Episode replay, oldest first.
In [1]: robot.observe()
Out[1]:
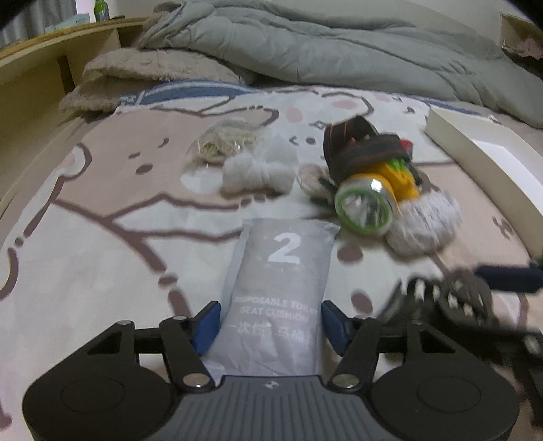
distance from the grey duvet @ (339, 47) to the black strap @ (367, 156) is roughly 63.1 cm
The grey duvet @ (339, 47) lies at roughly 54.0 cm from the camera.
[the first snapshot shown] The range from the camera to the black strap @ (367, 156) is 18.2 cm.
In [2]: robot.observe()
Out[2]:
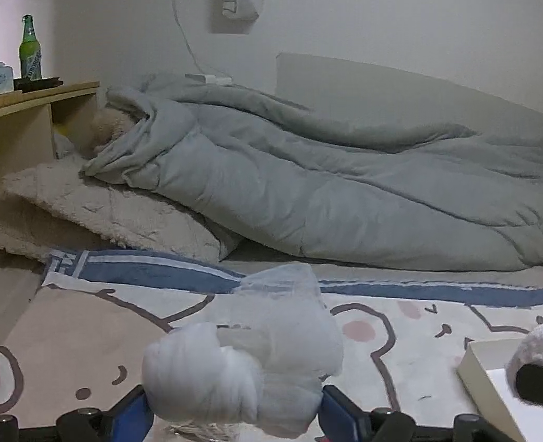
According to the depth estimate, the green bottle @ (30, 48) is 96.8 cm from the camera.
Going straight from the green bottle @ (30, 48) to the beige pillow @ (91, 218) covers 80.2 cm.
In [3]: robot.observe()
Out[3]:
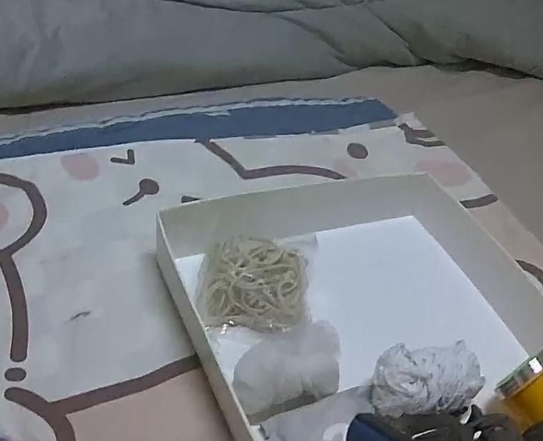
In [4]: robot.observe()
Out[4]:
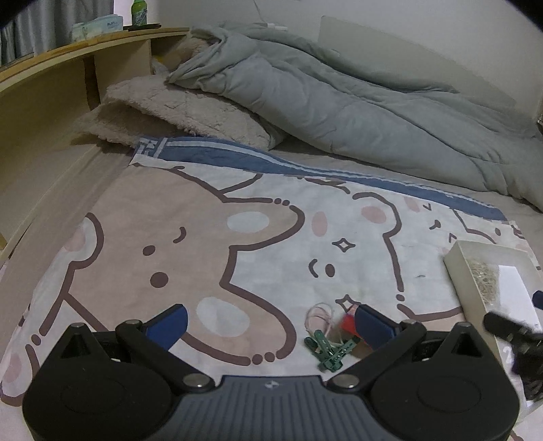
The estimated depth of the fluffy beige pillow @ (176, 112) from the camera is 45.2 cm.
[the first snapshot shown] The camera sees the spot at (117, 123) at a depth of 38.0 cm.
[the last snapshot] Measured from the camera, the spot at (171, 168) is 45.3 cm away.
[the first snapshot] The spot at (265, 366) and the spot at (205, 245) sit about 12.5 cm from each other.
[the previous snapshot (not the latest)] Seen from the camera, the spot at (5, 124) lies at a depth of 59.2 cm.
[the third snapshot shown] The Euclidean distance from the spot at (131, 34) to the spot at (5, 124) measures 19.8 cm.
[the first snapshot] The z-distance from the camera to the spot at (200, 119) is 40.1 cm.
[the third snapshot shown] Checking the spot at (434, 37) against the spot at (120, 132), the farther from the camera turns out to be the spot at (434, 37).
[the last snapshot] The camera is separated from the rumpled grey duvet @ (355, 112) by 57.4 cm.
